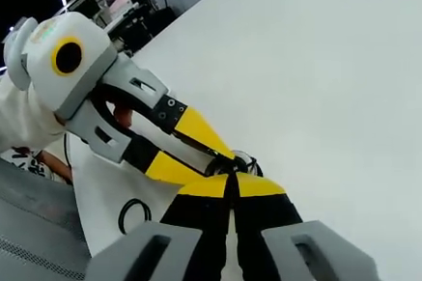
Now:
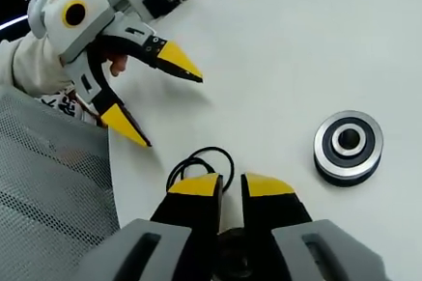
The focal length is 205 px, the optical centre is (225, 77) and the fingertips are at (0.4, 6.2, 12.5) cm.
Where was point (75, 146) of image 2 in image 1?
[50, 202]
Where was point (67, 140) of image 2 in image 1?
[43, 197]
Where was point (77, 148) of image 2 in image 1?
[51, 203]
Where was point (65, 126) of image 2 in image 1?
[40, 185]
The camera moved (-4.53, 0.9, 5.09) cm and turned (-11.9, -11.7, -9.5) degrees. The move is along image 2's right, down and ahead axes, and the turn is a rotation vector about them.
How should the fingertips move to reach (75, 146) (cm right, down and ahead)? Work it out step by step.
Match in image 1: (50, 202)
Lens distortion: too large to triangulate
Depth by eye ≈ 19.7 cm
Right of the camera ≈ -19.0 cm
Down from the camera ≈ 8.7 cm
From the fingertips = (right, down, depth) - fingertips = (-19.0, 8.7, 19.7) - (0.4, 6.2, 12.5) = (-19.4, 2.5, 7.2) cm
Between the fingers? no
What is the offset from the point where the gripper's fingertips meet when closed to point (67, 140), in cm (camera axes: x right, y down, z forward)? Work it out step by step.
Match in image 1: (43, 197)
Lens distortion: too large to triangulate
Depth by eye ≈ 19.2 cm
Right of the camera ≈ -20.1 cm
Down from the camera ≈ 7.9 cm
From the fingertips = (right, down, depth) - fingertips = (-20.1, 7.9, 19.2) - (0.4, 6.2, 12.5) = (-20.5, 1.7, 6.7) cm
Between the fingers? no
